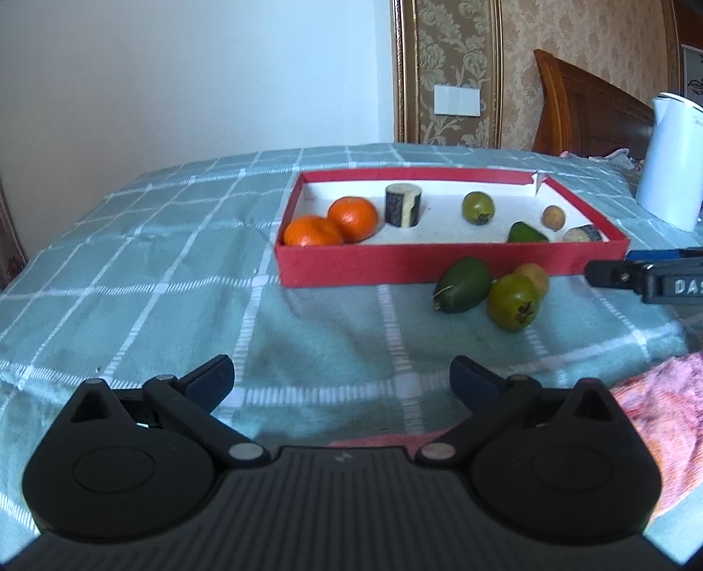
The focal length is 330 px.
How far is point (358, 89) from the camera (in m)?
0.815
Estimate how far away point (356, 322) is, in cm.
20.0
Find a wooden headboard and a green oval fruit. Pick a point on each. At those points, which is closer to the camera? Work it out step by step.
Wooden headboard: at (589, 110), depth ≈ 92.9 cm
Green oval fruit: at (464, 284), depth ≈ 19.0 cm
Depths: 19.0 < 92.9
Answer: green oval fruit
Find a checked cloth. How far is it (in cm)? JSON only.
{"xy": [132, 272], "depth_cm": 25.9}
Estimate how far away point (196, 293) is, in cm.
23.0
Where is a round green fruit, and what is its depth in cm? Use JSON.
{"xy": [513, 302], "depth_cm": 17.0}
